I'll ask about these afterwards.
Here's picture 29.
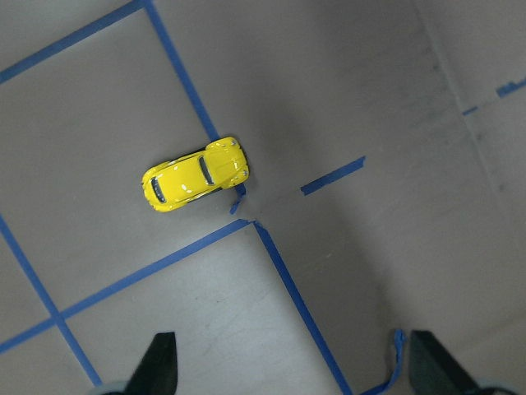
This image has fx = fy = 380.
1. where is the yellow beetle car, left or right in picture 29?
left
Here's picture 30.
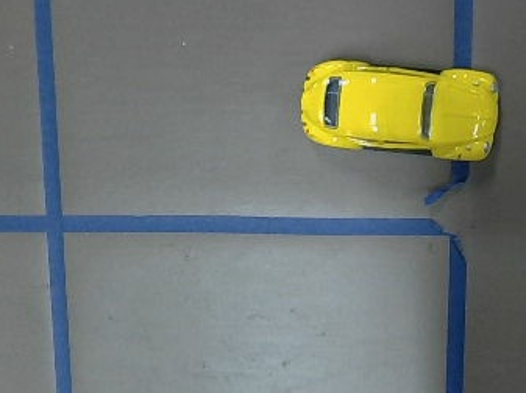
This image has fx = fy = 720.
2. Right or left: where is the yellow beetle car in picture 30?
right
